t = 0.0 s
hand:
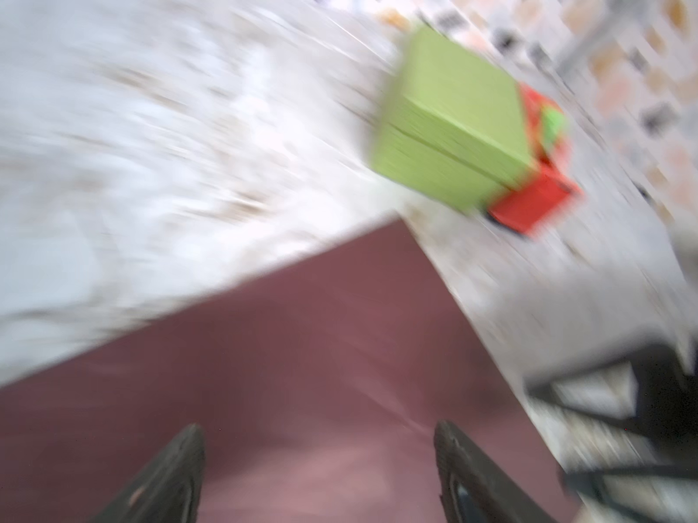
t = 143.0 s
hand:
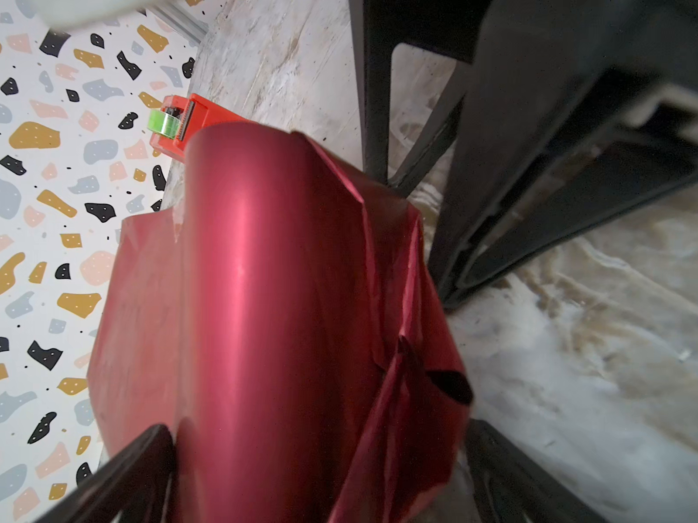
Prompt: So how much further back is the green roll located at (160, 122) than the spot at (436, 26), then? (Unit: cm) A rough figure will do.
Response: 18cm.

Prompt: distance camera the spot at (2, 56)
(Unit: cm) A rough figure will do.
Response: Looks like 41cm.

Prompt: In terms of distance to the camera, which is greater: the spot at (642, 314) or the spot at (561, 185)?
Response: The spot at (561, 185) is farther.

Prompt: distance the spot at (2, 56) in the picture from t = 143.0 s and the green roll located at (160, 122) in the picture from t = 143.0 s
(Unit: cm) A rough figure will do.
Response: Just about 39cm.

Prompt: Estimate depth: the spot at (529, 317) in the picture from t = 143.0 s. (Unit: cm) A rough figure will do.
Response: I'd say 10cm.

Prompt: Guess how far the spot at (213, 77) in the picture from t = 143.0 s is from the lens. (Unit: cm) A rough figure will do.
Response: Roughly 45cm from the viewpoint.

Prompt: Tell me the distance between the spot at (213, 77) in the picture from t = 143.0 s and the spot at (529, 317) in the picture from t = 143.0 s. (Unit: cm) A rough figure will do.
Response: Estimated: 53cm.

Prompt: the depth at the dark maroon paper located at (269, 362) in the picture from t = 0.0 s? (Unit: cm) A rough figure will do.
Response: Depth: 19cm.

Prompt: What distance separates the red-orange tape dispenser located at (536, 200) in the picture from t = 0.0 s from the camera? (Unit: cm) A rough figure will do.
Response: Maybe 32cm.

